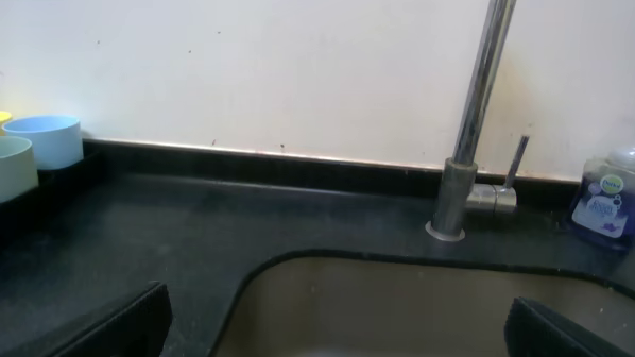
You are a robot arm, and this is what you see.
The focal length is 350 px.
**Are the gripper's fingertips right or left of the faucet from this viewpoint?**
left

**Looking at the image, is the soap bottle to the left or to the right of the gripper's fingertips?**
right

